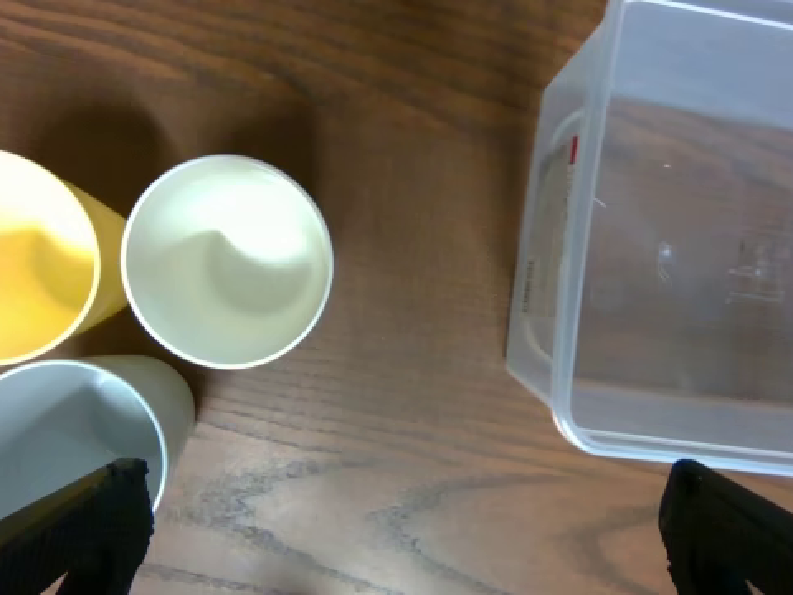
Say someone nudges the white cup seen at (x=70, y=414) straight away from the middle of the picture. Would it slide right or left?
Left.

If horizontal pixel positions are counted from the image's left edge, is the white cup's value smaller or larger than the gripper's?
Smaller.

